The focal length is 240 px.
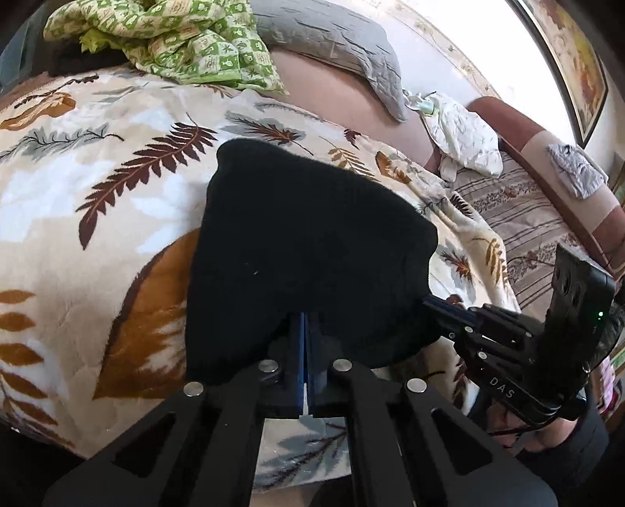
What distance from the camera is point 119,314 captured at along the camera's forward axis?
99 mm

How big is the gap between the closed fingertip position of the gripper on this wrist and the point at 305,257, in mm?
33

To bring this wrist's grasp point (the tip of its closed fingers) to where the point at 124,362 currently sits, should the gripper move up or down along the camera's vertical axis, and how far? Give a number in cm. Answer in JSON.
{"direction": "down", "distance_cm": 1.9}

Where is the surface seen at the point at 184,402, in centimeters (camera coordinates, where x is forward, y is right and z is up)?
(5.6, -3.5, -4.5)

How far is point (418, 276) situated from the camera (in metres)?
0.175

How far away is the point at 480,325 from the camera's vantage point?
14.7cm

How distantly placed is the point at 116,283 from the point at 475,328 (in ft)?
0.791

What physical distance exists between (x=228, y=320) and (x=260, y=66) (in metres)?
0.543

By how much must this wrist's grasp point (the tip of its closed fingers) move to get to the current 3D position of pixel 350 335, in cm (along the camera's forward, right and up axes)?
(1.0, 3.1, -1.5)

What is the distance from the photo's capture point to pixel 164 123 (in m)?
0.206

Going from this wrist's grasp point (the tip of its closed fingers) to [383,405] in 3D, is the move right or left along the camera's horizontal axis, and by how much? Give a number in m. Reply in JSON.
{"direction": "right", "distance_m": 0.024}

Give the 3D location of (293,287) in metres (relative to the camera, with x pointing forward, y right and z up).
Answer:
(0.127, -0.003, -0.017)

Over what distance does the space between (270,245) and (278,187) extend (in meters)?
0.033

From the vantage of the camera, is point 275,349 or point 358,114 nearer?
point 275,349

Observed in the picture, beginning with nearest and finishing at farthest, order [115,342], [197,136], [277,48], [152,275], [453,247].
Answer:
[115,342]
[152,275]
[197,136]
[453,247]
[277,48]

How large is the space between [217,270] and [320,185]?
0.264 feet

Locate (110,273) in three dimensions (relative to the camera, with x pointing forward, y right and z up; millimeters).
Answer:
(107, -109, -11)

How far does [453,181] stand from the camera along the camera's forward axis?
70.9 centimetres

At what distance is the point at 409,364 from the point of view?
174mm

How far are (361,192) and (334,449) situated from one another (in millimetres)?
173

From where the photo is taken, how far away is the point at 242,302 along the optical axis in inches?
4.38

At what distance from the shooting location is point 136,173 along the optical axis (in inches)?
6.22

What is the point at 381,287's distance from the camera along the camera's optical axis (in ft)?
0.507

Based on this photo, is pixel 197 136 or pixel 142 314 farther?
pixel 197 136

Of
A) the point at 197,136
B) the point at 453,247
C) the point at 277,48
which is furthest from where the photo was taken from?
the point at 277,48

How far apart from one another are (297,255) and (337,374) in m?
0.072
